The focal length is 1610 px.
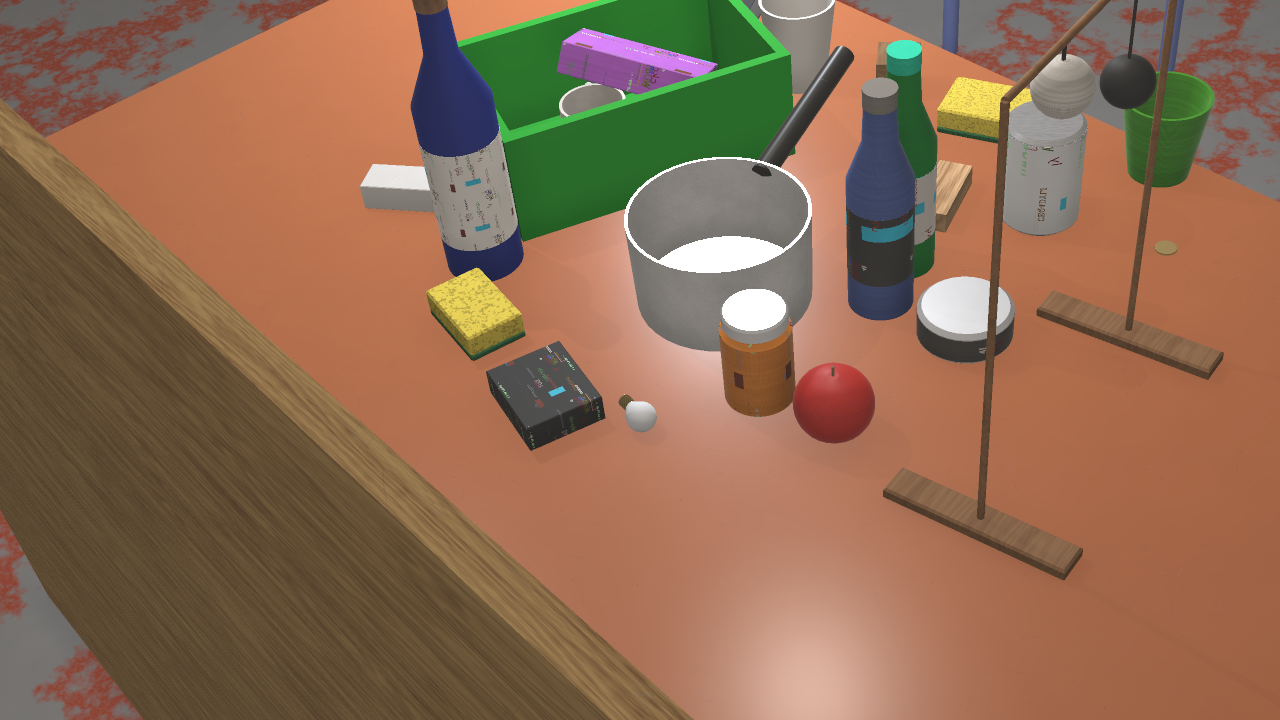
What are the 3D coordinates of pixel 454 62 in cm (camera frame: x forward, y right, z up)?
(142.3, -16.4, 26.4)

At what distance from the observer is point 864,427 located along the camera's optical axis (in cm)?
133.1

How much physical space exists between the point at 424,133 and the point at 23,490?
0.617 m

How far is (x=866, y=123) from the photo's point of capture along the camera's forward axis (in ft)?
4.405

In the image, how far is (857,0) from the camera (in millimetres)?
3077

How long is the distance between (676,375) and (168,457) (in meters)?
0.591

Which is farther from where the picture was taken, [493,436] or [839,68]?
[839,68]

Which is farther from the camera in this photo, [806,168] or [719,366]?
[806,168]

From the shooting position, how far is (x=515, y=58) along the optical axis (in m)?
1.692

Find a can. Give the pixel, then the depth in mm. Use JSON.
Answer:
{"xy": [962, 319], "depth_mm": 1401}

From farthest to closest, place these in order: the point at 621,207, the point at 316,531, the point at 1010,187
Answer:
the point at 621,207 → the point at 1010,187 → the point at 316,531

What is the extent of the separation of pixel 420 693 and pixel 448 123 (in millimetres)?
787

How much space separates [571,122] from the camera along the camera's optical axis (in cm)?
153.7

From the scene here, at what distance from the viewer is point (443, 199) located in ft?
4.927

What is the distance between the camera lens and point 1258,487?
1273mm

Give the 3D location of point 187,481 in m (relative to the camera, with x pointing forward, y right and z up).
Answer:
(0.927, -0.261, -0.070)

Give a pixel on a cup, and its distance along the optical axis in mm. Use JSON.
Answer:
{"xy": [1173, 133], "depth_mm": 1506}

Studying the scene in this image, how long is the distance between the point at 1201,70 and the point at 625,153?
158.8 cm

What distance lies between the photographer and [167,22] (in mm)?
3293
